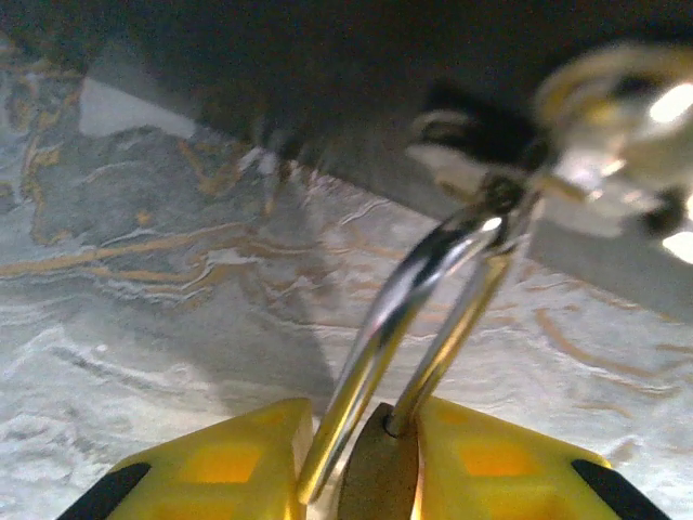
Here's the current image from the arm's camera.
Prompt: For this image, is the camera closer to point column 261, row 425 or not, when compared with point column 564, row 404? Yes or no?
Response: yes

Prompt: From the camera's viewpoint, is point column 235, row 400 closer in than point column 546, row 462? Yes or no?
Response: no

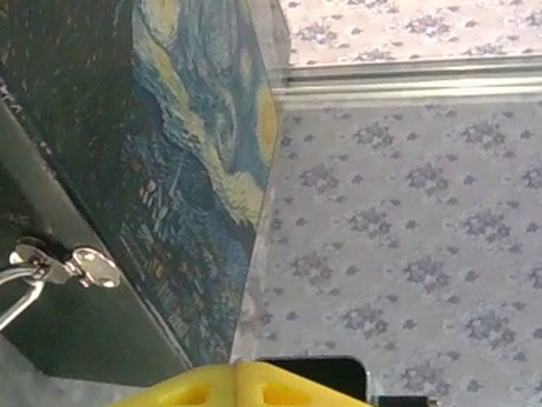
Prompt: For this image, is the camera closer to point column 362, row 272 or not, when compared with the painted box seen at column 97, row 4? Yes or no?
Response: no

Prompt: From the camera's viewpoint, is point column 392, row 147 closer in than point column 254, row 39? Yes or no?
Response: no

